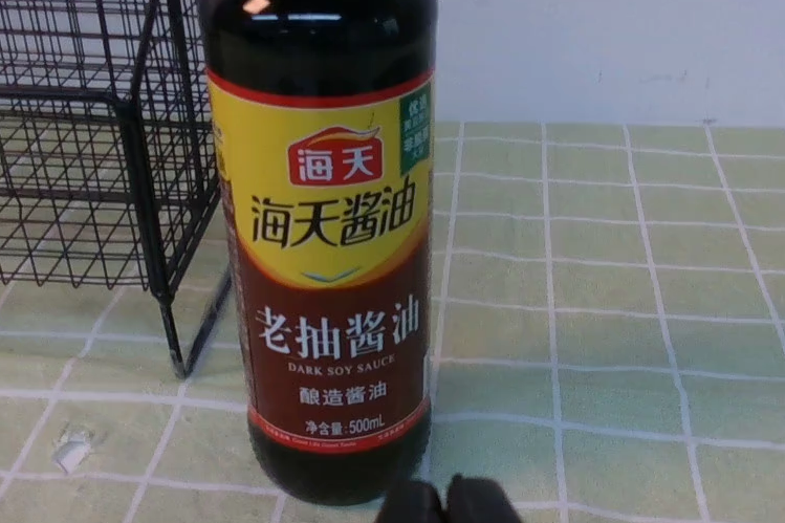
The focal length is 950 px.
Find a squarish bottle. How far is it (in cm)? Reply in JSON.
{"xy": [315, 5], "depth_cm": 21.2}
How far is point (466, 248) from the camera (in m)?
0.471
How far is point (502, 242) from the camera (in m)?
0.477
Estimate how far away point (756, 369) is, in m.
0.395
